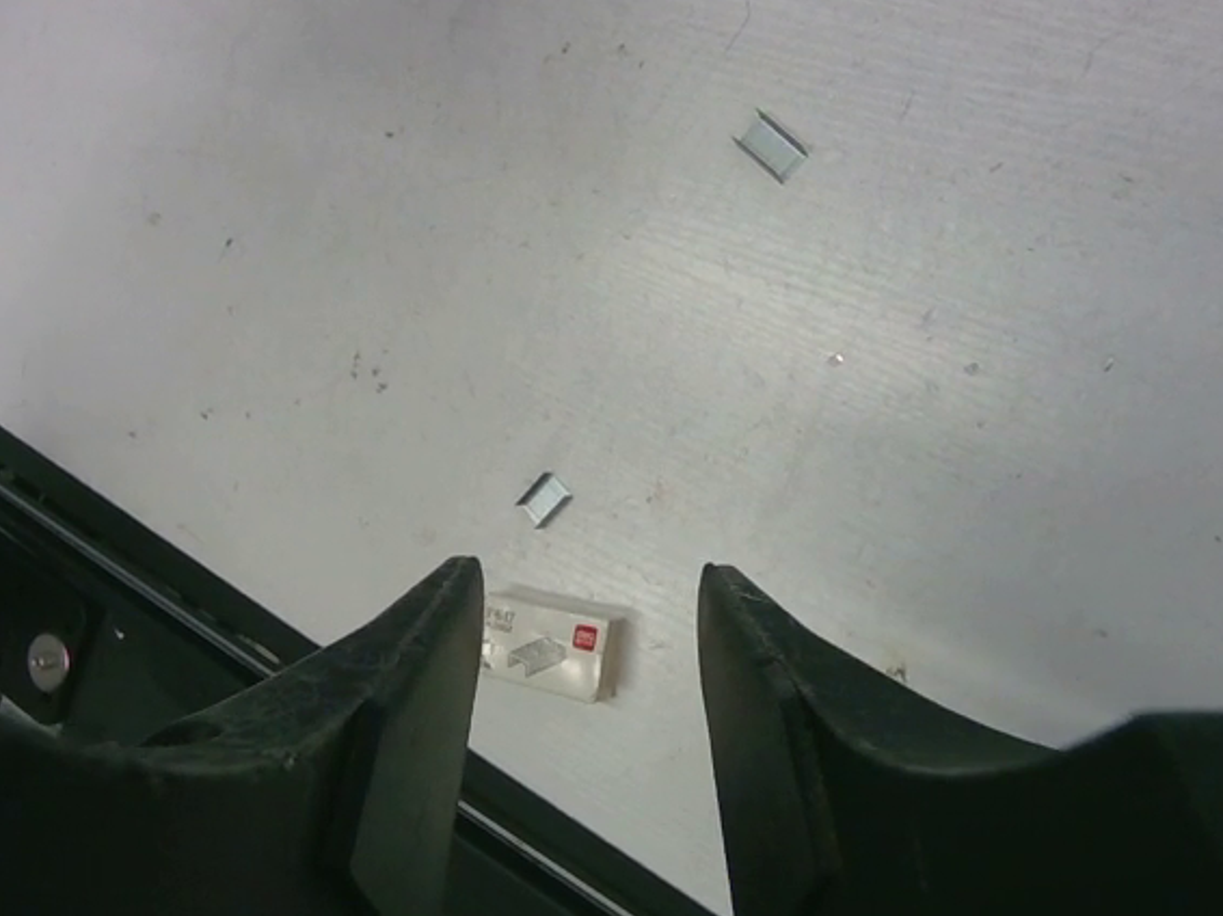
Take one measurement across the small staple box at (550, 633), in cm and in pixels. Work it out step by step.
Real size ≈ 3.3 cm
Edge pixels: (538, 688), (558, 598)
Apparent size = sqrt((558 - 538)^2 + (688 - 598)^2) = 92 px
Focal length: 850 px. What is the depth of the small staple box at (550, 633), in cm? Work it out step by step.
Depth = focal length * real size / apparent size = 850 * 3.3 / 92 = 30.5 cm
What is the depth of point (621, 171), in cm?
31.8
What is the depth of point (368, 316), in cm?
36.1
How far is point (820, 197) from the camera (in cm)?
28.9
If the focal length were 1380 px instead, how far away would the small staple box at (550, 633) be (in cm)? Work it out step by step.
Depth = focal length * real size / apparent size = 1380 * 3.3 / 92 = 49.5 cm
